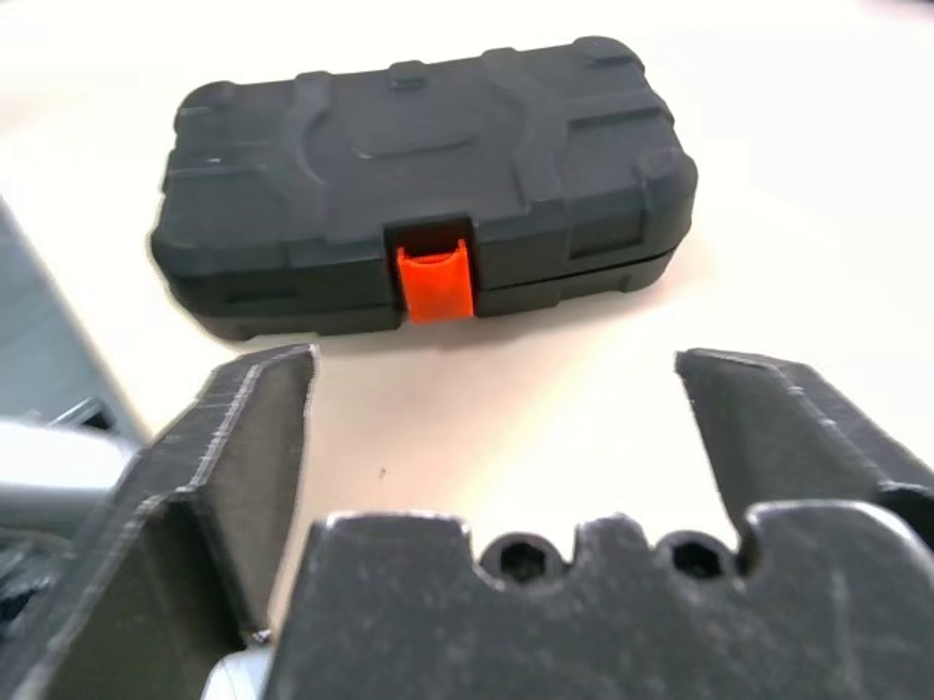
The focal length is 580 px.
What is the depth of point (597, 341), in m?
0.24
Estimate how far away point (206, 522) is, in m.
0.06
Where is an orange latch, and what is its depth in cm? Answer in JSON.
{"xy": [435, 280], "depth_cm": 21.7}
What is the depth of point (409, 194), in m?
0.23
